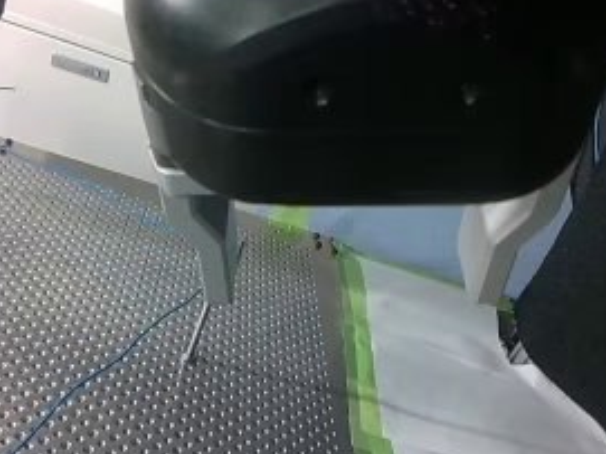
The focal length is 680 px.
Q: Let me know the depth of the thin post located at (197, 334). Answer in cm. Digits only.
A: 74.5
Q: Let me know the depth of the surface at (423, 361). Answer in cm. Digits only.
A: 94.5
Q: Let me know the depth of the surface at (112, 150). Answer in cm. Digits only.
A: 152.9
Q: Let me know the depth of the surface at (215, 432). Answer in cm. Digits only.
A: 68.0
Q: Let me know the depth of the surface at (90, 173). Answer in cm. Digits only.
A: 104.5
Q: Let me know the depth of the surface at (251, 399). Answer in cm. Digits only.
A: 74.0
